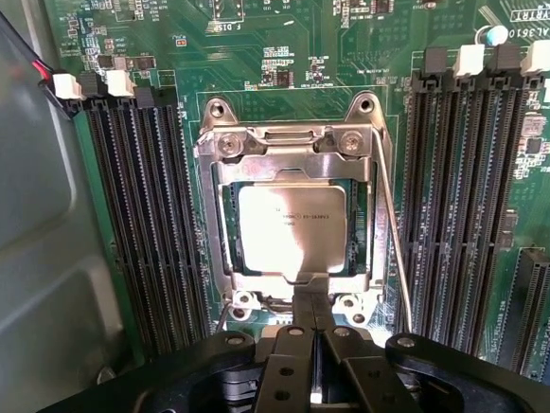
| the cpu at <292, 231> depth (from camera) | 15.1 centimetres |
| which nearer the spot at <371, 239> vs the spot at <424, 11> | the spot at <424, 11> |
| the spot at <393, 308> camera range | 16.6 centimetres |
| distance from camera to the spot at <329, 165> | 14.0 centimetres |
